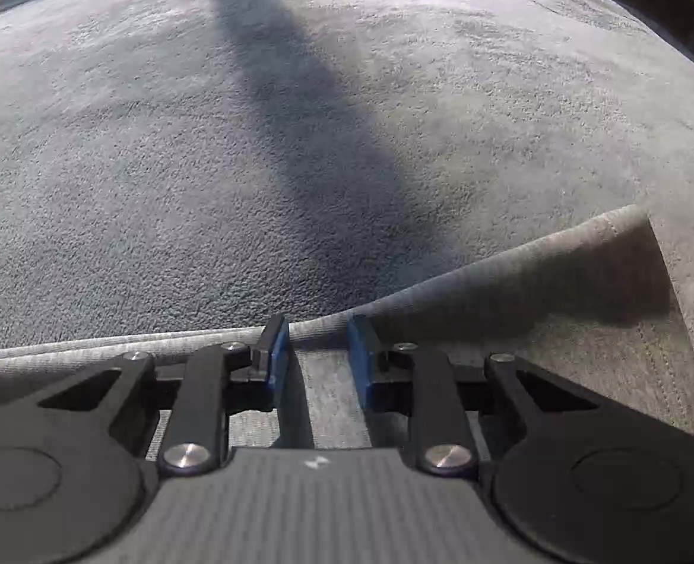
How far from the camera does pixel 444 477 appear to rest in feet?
0.184

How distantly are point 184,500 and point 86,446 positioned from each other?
0.019m

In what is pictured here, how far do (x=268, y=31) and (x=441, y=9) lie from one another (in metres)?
0.185

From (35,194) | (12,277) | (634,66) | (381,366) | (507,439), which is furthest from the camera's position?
(634,66)

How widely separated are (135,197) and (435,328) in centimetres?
16.5

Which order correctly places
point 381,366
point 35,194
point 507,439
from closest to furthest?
point 507,439
point 381,366
point 35,194

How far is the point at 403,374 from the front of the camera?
0.328 ft

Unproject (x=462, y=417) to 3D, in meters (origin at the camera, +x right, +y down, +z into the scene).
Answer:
(0.020, 0.023, 0.072)

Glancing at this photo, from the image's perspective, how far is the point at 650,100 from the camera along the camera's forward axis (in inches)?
11.95

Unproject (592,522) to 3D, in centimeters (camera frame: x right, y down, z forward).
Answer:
(3.0, 3.0, 4.2)

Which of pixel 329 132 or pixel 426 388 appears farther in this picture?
pixel 329 132

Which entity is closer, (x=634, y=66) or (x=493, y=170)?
(x=493, y=170)

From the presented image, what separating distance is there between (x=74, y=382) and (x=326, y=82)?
0.870 ft

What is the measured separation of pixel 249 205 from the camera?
21.0 centimetres

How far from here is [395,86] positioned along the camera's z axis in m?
0.281

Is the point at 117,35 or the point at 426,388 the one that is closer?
the point at 426,388

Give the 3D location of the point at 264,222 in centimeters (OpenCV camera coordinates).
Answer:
(-3.9, -2.7, 20.3)

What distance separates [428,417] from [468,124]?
0.227 metres

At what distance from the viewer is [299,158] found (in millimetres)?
232

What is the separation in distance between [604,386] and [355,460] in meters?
0.126

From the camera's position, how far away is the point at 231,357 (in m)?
0.096

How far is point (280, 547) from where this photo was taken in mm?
43

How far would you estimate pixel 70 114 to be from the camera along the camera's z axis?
0.871ft
